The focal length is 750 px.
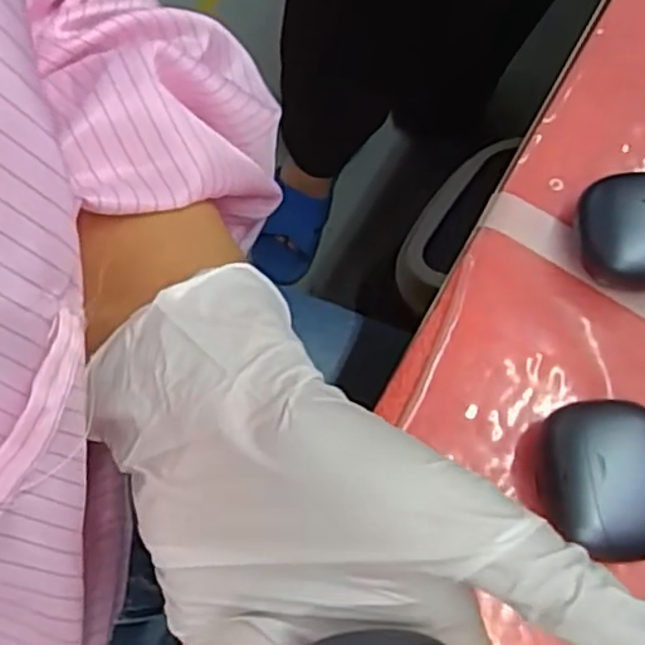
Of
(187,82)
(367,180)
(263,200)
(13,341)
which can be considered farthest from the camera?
(367,180)

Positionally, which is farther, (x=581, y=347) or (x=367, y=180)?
(x=367, y=180)

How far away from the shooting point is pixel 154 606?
0.36 m

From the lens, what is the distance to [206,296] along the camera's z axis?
19.5 cm

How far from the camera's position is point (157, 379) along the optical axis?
0.19m

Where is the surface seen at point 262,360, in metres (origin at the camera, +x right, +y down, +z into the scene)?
(-0.015, 0.009, 0.186)

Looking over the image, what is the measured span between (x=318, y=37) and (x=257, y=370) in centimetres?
97.4

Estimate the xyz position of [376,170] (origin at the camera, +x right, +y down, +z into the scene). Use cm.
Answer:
(8.7, -24.3, 119.6)

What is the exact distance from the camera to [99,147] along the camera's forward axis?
0.21 m

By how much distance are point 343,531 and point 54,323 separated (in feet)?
0.25

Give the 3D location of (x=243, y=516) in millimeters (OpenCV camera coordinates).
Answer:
(-18, 44, 172)

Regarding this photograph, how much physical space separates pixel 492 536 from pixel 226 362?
0.241ft

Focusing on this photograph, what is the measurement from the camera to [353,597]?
0.582 ft

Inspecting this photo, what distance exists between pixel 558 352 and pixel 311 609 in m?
0.17

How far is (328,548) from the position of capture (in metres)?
0.17

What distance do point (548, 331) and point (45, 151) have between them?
8.71 inches

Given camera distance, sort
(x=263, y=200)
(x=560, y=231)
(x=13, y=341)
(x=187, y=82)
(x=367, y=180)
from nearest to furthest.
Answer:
(x=13, y=341) < (x=187, y=82) < (x=263, y=200) < (x=560, y=231) < (x=367, y=180)

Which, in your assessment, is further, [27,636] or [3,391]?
[27,636]

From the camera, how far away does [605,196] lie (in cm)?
30.4

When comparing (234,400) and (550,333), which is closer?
(234,400)

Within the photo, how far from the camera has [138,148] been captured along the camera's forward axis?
216 millimetres

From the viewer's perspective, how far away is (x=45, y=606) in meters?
0.19

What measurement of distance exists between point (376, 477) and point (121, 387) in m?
0.07
